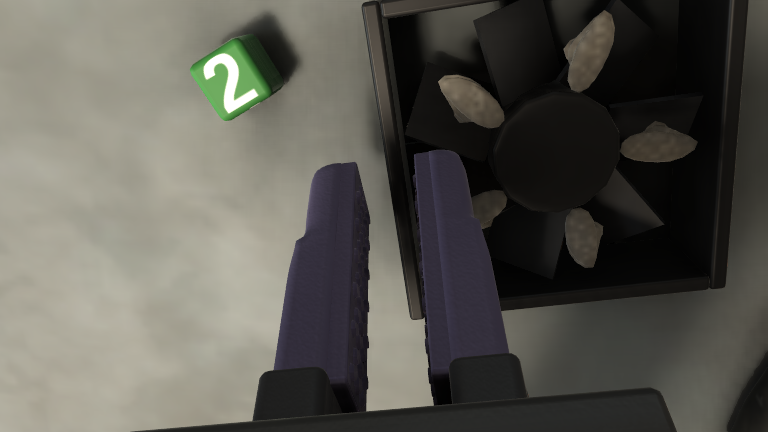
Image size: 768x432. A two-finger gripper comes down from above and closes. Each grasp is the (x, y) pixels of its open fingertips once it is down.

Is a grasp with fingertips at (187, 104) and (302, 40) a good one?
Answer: Yes

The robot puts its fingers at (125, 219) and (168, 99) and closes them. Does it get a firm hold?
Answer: No

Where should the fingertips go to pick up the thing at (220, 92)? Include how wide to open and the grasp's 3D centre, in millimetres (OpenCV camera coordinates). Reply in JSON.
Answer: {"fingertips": [[187, 110], [306, 35]], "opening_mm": 39, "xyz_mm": [-37, -37, 146]}

